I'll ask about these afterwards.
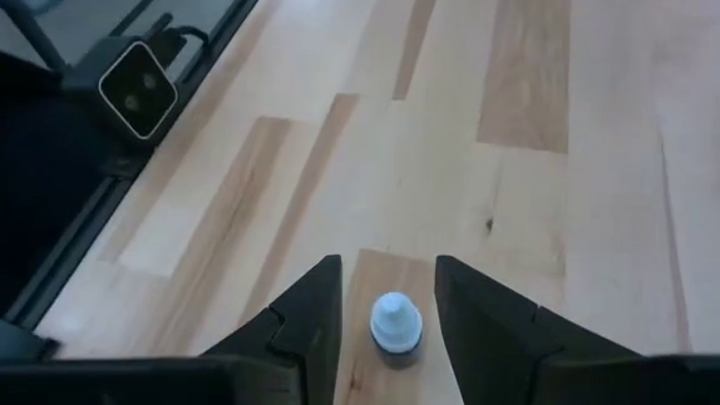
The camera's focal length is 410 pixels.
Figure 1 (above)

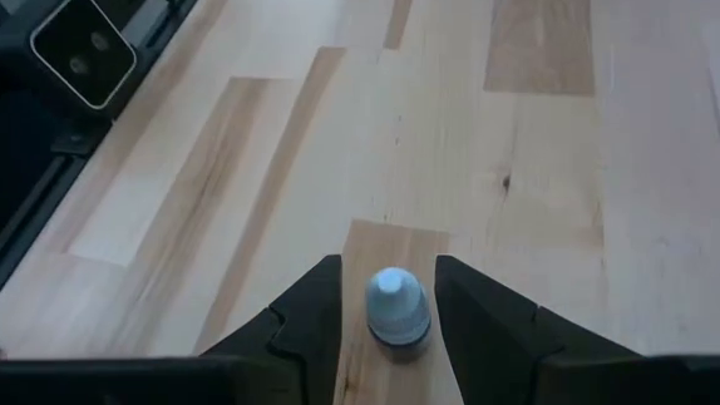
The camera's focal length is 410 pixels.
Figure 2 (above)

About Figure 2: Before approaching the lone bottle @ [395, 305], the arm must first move 0.001 metres right and 0.003 metres down.
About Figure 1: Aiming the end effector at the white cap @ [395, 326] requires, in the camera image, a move down.
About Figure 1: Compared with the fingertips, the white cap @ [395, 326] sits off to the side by 0.004 metres right.
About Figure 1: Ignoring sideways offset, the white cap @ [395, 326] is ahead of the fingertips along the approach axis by 0.013 metres.
